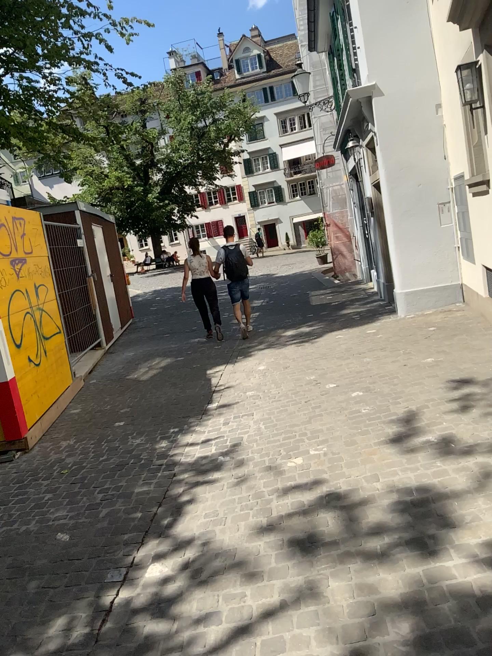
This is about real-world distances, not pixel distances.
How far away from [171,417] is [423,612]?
10.7 ft

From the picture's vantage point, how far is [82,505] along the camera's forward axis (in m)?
3.43

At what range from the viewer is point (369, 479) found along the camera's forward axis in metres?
2.94

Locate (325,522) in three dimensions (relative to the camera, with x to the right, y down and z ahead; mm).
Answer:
(376, 942, 2623)

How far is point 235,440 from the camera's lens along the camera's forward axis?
4055mm

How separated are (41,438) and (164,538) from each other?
7.99ft

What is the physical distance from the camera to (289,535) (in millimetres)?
2590

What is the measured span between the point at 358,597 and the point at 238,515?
970 millimetres

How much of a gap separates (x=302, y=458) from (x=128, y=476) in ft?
4.00

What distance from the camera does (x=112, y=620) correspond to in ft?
7.51

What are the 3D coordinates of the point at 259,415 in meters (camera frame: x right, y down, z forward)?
(0.10, 0.73, 4.50)

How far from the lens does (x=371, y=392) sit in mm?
4309

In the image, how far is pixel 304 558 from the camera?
93.7 inches

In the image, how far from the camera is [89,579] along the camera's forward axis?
103 inches

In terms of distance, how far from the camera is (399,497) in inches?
105

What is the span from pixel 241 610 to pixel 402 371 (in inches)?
114

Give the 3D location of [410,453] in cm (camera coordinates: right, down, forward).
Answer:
(92, 72, 311)
